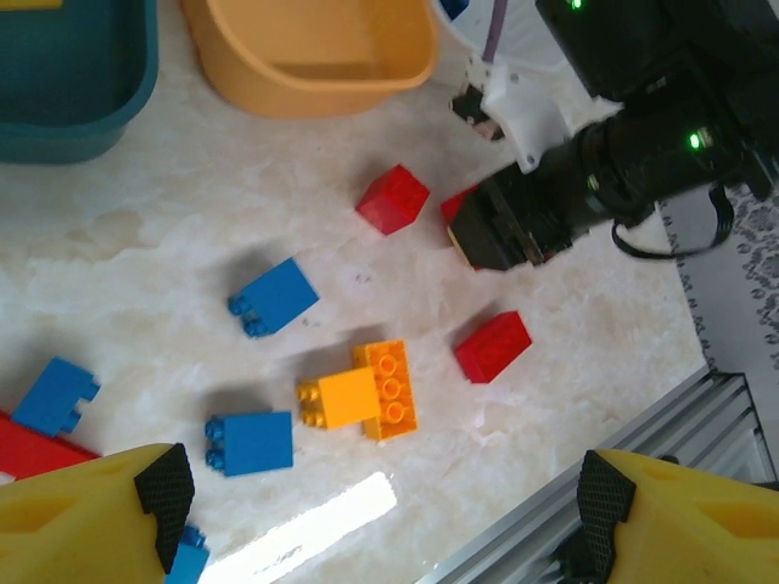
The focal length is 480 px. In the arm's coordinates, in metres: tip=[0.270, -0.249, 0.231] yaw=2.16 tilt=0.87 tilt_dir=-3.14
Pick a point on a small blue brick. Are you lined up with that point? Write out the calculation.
Small blue brick: at (46, 410)
Spot straight below the gripper: (177, 428)
Error right in the picture ≈ -0.062 m
Error up in the picture ≈ 0.009 m
Picture right, in the arm's axes = (cos(yaw), sin(yaw)) = (cos(2.16), sin(2.16)) = (-0.556, 0.831)
Picture up, in the arm's axes = (-sin(yaw), cos(yaw)) = (-0.831, -0.556)
Move = error right × picture right + error up × picture up = -0.062 × (-0.556, 0.831) + 0.009 × (-0.831, -0.556) = (0.027, -0.057) m
Goal = tip + move = (0.270, -0.249) + (0.027, -0.057) = (0.297, -0.306) m
Distance to move = √(0.027² + (-0.057)²) = 0.063 m
Lined up (within 0.02 m)? 0.063 ≥ 0.02, so no
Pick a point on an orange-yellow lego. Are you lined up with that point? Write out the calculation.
Orange-yellow lego: at (385, 358)
Spot straight below the gripper: (177, 428)
Error right in the picture ≈ 0.124 m
Error up in the picture ≈ 0.046 m
Picture right, in the arm's axes = (cos(yaw), sin(yaw)) = (cos(2.16), sin(2.16)) = (-0.556, 0.831)
Picture up, in the arm's axes = (-sin(yaw), cos(yaw)) = (-0.831, -0.556)
Move = error right × picture right + error up × picture up = 0.124 × (-0.556, 0.831) + 0.046 × (-0.831, -0.556) = (-0.107, 0.077) m
Goal = tip + move = (0.270, -0.249) + (-0.107, 0.077) = (0.163, -0.172) m
Distance to move = √((-0.107)² + 0.077²) = 0.132 m
Lined up (within 0.02 m)? 0.132 ≥ 0.02, so no
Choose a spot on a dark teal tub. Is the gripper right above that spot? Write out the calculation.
Dark teal tub: at (77, 61)
Spot straight below the gripper: (177, 428)
Error right in the picture ≈ -0.075 m
Error up in the picture ≈ 0.202 m
Picture right, in the arm's axes = (cos(yaw), sin(yaw)) = (cos(2.16), sin(2.16)) = (-0.556, 0.831)
Picture up, in the arm's axes = (-sin(yaw), cos(yaw)) = (-0.831, -0.556)
Move = error right × picture right + error up × picture up = -0.075 × (-0.556, 0.831) + 0.202 × (-0.831, -0.556) = (-0.126, -0.175) m
Goal = tip + move = (0.270, -0.249) + (-0.126, -0.175) = (0.144, -0.424) m
Distance to move = √((-0.126)² + (-0.175)²) = 0.216 m
Lined up (within 0.02 m)? 0.216 ≥ 0.02, so no
